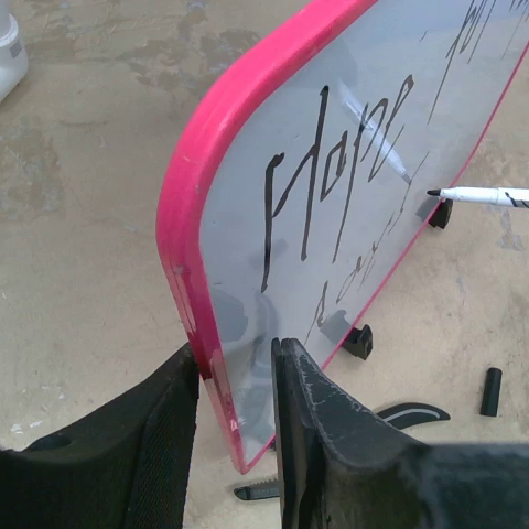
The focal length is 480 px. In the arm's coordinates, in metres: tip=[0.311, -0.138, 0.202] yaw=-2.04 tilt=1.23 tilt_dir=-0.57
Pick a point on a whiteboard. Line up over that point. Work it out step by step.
Whiteboard: pixel (337, 126)
Spot straight below the gripper: (243, 346)
Offset right in the image ≈ 0.007 m
Offset up in the image ≈ 0.039 m
Image right, in the arm's axes = (cos(yaw), sin(yaw)) = (cos(-2.04), sin(-2.04)) = (-0.452, -0.892)
Image up, in the arm's axes = (-sin(yaw), cos(yaw)) = (0.892, -0.452)
Move = offset right × image right + offset up × image up = 0.007 × (-0.452, -0.892) + 0.039 × (0.892, -0.452) = (0.032, -0.024) m
New position = tip + move = (0.311, -0.138) + (0.032, -0.024) = (0.343, -0.162) m
Distance to move = √(0.032² + (-0.024)²) = 0.040 m
Lined up already (within 0.02 m)? 0.040 ≥ 0.02, so no
